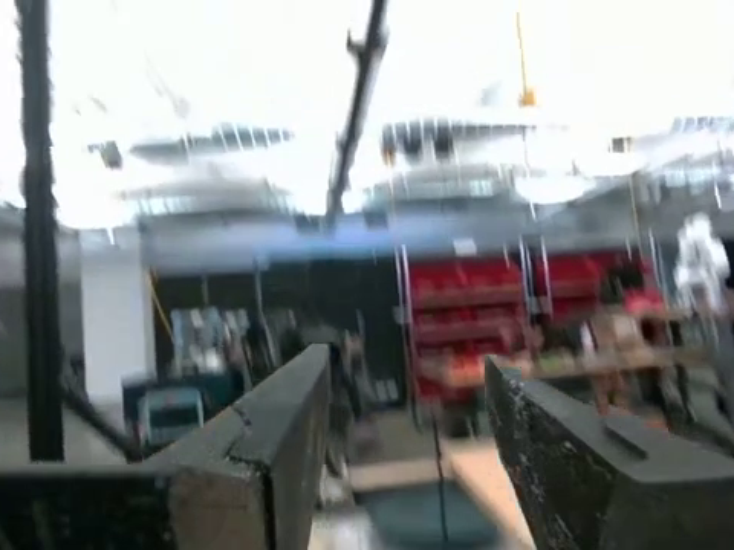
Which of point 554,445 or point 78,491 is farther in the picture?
point 554,445

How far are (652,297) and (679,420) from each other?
86.3 centimetres

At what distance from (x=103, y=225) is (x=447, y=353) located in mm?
3263

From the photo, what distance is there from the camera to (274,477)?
2.48 inches

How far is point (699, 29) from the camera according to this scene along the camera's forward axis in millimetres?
2921

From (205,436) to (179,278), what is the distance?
181.16 inches

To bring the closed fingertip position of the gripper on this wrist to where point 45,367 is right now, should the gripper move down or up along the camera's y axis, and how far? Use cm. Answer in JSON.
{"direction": "down", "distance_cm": 11.1}

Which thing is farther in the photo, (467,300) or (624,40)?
(467,300)

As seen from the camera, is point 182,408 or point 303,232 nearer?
point 182,408

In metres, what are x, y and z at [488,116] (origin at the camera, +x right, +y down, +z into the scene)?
(0.842, -1.103, 3.480)

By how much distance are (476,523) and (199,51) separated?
2852mm

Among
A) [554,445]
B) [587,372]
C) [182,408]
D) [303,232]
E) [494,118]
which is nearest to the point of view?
[554,445]

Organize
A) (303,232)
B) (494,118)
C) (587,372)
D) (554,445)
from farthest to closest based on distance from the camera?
(303,232) → (494,118) → (587,372) → (554,445)

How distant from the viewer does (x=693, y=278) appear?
117.24 inches

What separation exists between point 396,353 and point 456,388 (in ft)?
3.389

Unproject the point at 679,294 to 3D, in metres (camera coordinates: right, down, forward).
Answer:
(1.916, 0.117, 3.082)

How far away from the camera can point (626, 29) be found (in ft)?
9.404

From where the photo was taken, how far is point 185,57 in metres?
2.776

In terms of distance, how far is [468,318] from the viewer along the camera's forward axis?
13.266ft

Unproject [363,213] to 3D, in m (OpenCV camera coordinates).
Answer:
(-0.040, -0.548, 4.403)

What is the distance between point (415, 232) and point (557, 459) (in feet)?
14.213

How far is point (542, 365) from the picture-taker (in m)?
3.007

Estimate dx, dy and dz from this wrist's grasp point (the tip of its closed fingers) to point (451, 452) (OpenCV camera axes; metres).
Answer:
(0.082, 0.169, 0.414)

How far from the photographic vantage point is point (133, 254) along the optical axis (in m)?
4.445

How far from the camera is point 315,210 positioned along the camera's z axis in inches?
172.95

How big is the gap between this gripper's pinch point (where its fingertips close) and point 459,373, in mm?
2948

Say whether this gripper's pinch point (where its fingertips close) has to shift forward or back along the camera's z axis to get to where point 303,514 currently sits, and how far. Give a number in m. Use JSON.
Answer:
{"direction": "back", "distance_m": 0.029}
